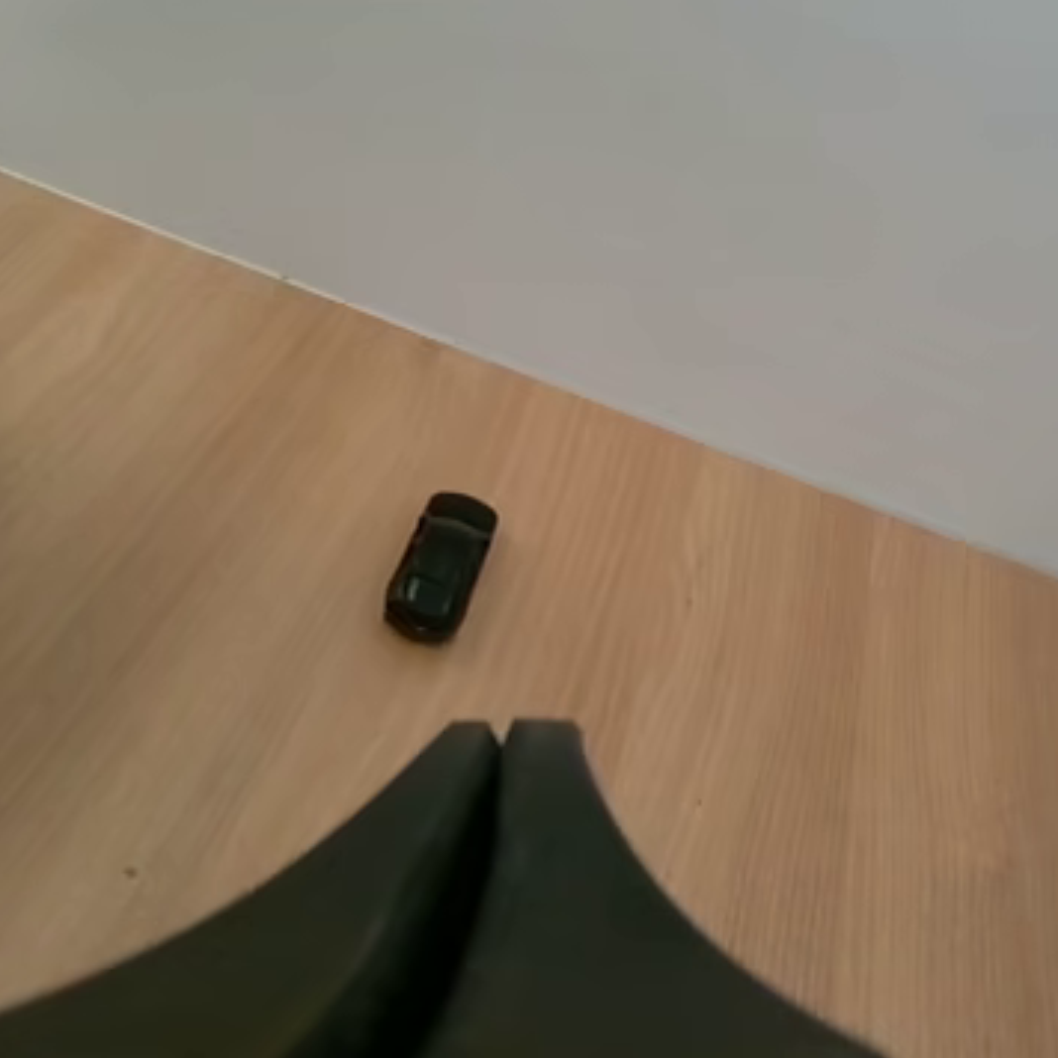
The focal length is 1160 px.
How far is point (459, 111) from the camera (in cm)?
45.1
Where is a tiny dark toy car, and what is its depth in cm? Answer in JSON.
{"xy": [444, 569], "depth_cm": 40.2}
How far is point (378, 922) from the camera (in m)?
0.072
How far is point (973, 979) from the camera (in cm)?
37.1
